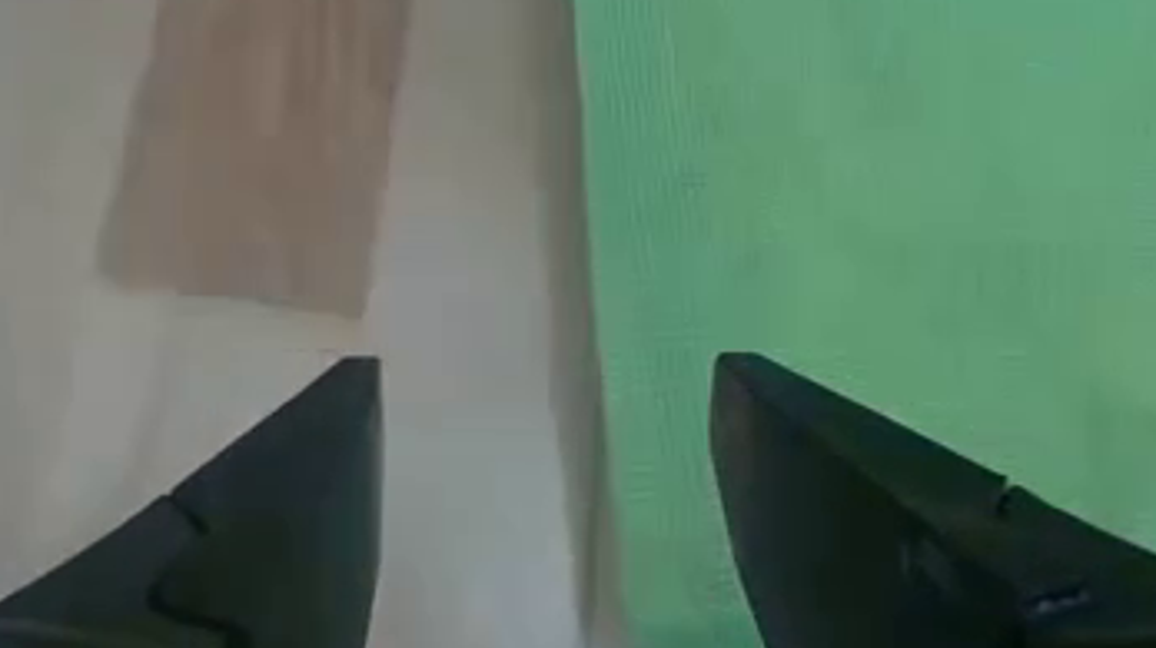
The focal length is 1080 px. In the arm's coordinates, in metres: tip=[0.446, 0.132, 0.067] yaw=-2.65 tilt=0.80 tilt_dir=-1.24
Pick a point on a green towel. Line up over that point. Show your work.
Green towel: pixel (1034, 157)
Spot straight below the gripper: (420, 515)
Gap right in the image ≈ 0.134 m
Gap up in the image ≈ 0.078 m
Image right, in the arm's axes = (cos(yaw), sin(yaw)) = (cos(-2.65), sin(-2.65)) = (-0.882, -0.472)
Image up, in the arm's axes = (-sin(yaw), cos(yaw)) = (0.472, -0.882)
Move = gap right × image right + gap up × image up = 0.134 × (-0.882, -0.472) + 0.078 × (0.472, -0.882) = (-0.081, -0.132) m
Target = tip + move = (0.446, 0.132) + (-0.081, -0.132) = (0.365, 0.000) m
Distance to move = √((-0.081)² + (-0.132)²) = 0.155 m
Already lined up (within 0.02 m)? 0.155 ≥ 0.02, so no
